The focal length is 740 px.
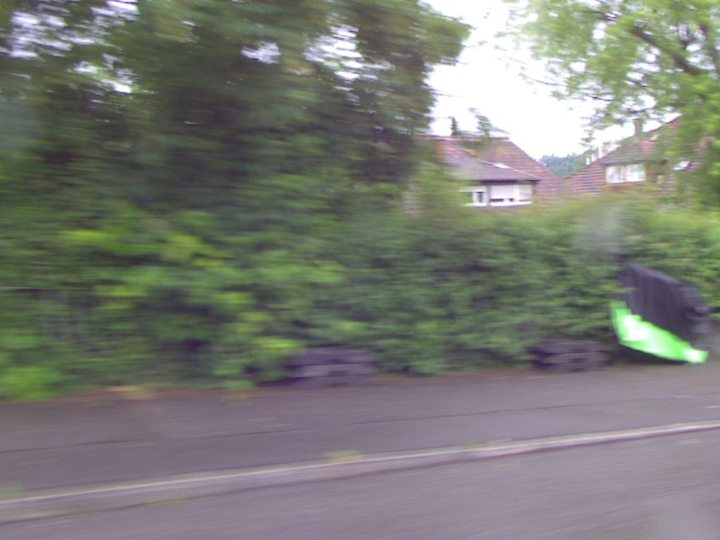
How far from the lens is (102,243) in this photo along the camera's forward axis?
644 cm

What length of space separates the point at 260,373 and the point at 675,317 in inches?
204

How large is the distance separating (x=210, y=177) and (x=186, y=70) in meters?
1.00

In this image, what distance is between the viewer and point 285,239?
281 inches

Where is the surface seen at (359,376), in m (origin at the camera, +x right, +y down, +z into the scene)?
(0.00, 0.99, 7.21)

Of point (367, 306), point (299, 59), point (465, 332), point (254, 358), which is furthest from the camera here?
point (465, 332)

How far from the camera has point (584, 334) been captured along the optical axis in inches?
344

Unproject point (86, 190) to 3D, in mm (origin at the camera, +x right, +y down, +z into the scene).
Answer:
(-2349, -658, 6423)

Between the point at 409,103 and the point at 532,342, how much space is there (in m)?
2.88

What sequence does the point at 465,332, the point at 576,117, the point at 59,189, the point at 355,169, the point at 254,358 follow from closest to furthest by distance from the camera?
the point at 59,189 < the point at 254,358 < the point at 465,332 < the point at 355,169 < the point at 576,117

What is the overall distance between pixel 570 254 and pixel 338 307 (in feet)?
9.58

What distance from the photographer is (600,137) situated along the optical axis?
804 inches

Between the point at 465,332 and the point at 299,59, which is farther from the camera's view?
the point at 465,332

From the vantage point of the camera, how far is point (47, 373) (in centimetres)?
619

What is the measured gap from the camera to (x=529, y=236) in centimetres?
832

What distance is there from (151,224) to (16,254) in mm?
1101

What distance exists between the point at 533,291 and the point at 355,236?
228 centimetres

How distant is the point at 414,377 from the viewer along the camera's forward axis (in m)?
7.62

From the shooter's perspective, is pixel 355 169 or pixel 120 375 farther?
pixel 355 169

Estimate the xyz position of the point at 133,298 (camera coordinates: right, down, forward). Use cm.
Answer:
(-200, 24, 660)

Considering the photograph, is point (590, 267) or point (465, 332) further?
point (590, 267)

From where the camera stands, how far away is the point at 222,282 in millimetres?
6736

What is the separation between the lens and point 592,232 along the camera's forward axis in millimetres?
8597
